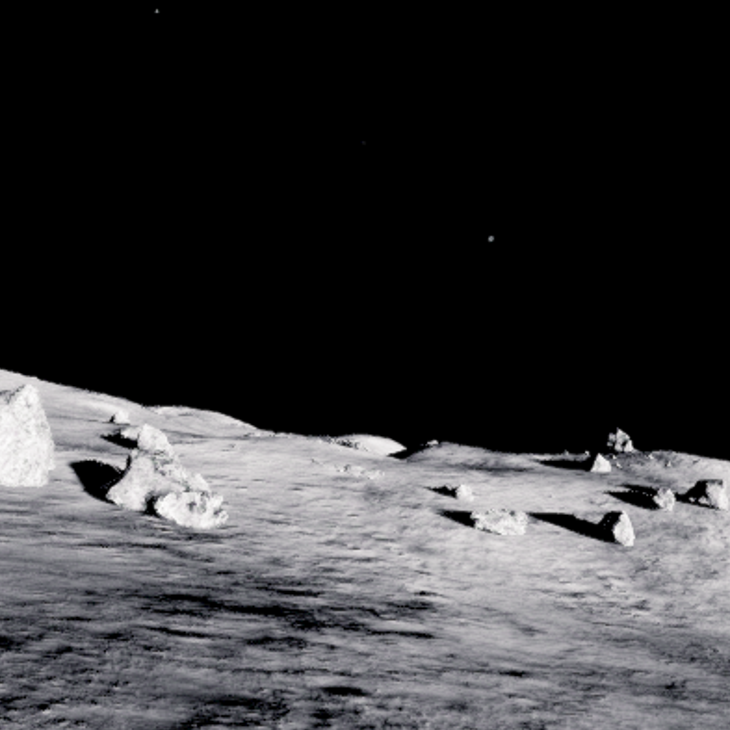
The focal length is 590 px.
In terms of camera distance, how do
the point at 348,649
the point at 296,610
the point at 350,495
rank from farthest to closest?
the point at 350,495, the point at 296,610, the point at 348,649

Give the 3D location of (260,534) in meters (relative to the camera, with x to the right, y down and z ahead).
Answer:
(-4.93, 7.89, 26.96)

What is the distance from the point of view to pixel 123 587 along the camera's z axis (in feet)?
45.1

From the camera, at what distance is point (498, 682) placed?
13074mm

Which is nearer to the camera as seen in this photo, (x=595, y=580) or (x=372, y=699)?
(x=372, y=699)

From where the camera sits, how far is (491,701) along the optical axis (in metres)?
11.6

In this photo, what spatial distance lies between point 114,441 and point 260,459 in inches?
456

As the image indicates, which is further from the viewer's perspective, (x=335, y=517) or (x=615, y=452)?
(x=615, y=452)

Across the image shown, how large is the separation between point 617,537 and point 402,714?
119 ft

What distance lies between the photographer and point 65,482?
28.1 meters

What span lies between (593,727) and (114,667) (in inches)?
332

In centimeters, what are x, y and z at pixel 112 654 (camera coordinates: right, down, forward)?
(-411, 473, 912)

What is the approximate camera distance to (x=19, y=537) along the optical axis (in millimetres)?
16576

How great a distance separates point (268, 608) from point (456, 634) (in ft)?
18.5

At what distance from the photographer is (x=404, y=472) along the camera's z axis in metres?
52.9

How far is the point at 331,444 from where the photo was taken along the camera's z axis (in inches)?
2359

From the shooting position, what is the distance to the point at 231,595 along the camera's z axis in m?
15.7

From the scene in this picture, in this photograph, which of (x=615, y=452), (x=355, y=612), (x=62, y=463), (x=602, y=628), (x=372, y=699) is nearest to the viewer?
(x=372, y=699)

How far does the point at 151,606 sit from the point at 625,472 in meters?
70.7

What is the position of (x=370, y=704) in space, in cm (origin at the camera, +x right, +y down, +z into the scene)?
(1, 551, 974)

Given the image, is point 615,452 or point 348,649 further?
point 615,452

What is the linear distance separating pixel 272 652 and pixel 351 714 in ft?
9.24

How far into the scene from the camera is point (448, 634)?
677 inches
